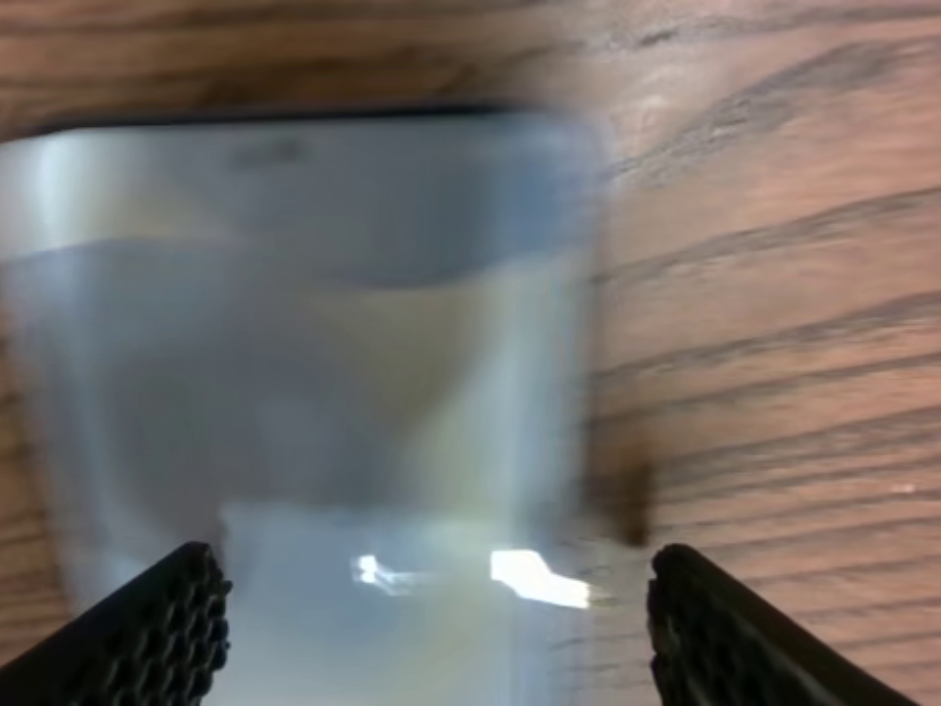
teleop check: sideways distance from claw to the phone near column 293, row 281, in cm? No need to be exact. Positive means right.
-2

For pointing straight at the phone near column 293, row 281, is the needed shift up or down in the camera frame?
up

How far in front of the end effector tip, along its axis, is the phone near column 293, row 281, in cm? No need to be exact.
2

